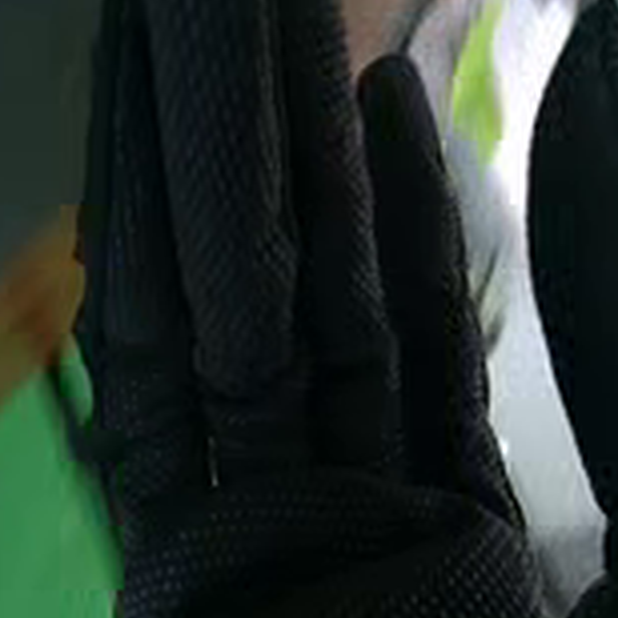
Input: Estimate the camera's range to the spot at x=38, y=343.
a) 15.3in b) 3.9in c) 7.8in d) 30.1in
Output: a
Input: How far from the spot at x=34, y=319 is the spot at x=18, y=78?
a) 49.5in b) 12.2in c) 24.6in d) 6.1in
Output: d
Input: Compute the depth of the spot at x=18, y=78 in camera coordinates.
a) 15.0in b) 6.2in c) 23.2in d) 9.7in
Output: d
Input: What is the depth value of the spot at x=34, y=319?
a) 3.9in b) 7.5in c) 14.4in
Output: c
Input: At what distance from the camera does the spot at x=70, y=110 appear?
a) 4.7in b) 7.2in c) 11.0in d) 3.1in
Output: c
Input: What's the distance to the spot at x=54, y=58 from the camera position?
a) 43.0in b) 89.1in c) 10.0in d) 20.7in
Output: c
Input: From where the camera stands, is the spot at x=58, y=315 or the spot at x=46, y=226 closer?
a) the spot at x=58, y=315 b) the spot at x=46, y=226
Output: b
